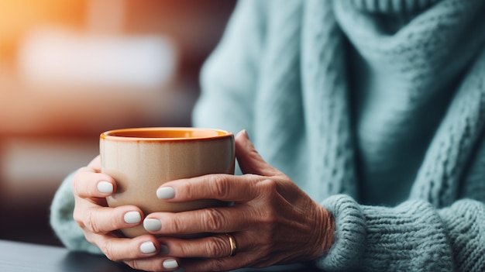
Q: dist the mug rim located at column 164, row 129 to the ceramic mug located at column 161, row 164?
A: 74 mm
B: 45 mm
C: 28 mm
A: A: 74 mm
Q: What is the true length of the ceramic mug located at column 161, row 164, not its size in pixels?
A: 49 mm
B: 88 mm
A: B: 88 mm
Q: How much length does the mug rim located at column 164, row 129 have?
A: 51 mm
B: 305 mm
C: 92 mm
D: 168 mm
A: C: 92 mm
